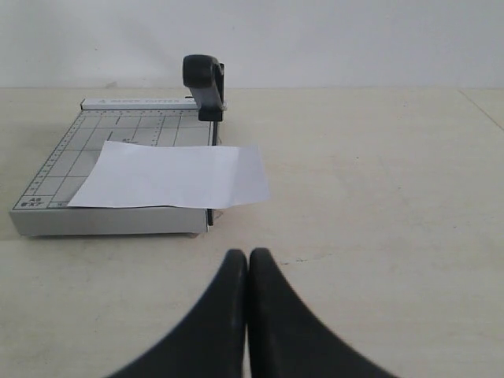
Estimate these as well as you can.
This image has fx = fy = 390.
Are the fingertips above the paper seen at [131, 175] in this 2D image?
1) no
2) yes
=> 1
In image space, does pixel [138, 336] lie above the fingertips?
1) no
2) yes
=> 1
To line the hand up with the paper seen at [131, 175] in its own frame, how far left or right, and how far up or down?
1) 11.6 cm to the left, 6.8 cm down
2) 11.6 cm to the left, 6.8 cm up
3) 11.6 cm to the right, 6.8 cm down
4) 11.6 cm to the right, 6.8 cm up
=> 1
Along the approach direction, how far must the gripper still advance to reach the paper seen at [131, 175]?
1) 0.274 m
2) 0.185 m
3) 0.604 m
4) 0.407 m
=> 1
